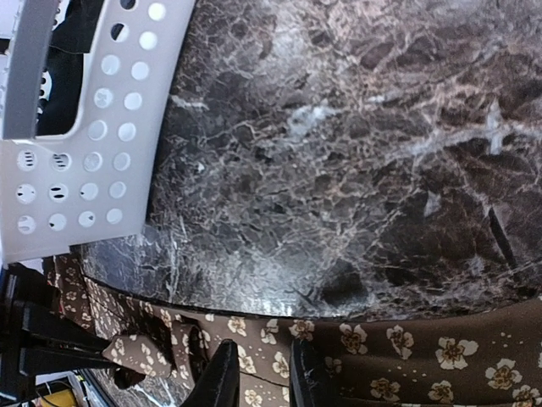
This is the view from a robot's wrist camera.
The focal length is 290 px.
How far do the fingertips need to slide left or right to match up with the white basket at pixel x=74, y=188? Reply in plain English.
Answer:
87 millimetres to the left to line up with the white basket.
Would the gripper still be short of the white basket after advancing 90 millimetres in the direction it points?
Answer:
No
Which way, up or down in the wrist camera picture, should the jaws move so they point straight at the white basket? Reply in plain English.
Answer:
Up, in the image.
